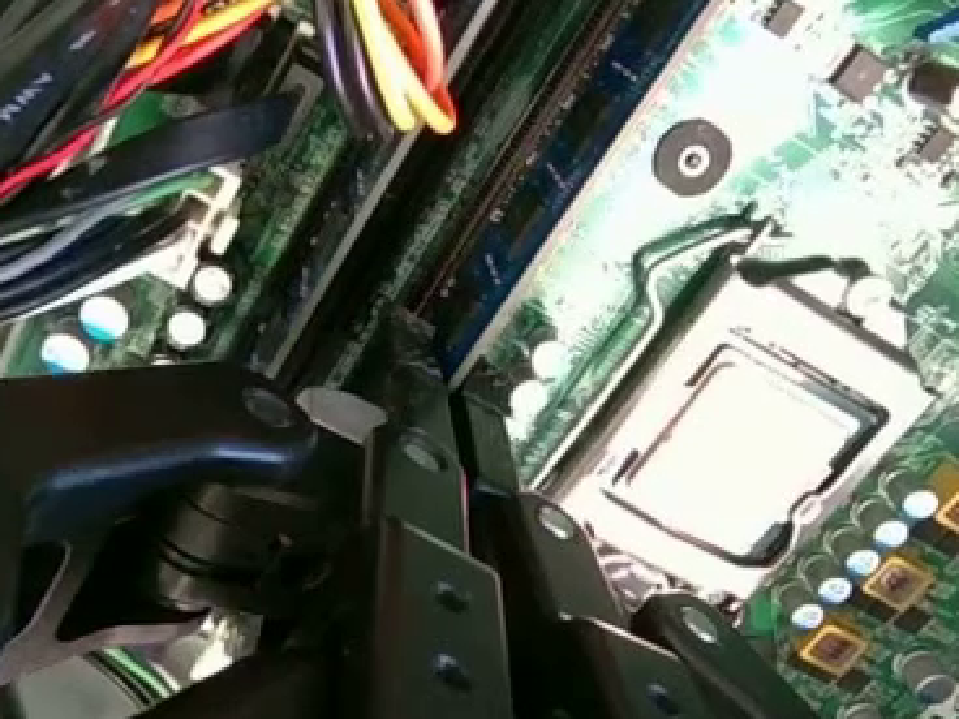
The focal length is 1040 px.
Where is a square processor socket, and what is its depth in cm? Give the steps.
Location: (764, 405)
Endpoints: (625, 553), (841, 313)
Size in pixels = sqrt((841 - 625)^2 + (553 - 313)^2) = 323 px
Real size ≈ 5.5 cm
Depth = focal length * real size / size in pixels = 1040 * 5.5 / 323 = 17.7 cm
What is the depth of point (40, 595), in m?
0.096
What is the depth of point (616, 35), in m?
0.140
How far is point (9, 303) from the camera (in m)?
0.116
